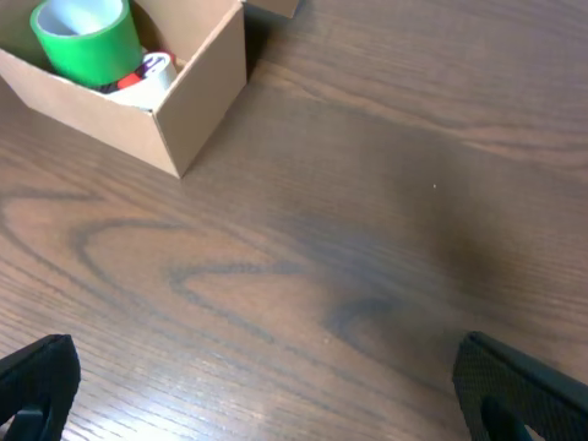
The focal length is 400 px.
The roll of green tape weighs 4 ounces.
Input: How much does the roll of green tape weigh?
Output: The roll of green tape weighs 4 ounces.
Input: Say the depth of pixel (517, 154). (in meters)
Output: 0.406
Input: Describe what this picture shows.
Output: An open cardboard box holding a roll of green tape and some other items sits on a dark wooden surface, with two black gripper tips at the bottom corners.
Input: What depth does the camera see the box at (186, 104) at (meters)?
Output: 0.311
Input: What is the true 3D distance from the box at (186, 104) to the green roll at (86, 39) (meters)?
Output: 0.111
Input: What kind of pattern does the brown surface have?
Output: Wood grain
Input: Is the separation between the green roll at (86, 39) and the camera under 0.16 meters? Answer yes or no.
Output: No
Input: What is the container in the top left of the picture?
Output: It is an open cardboard box.
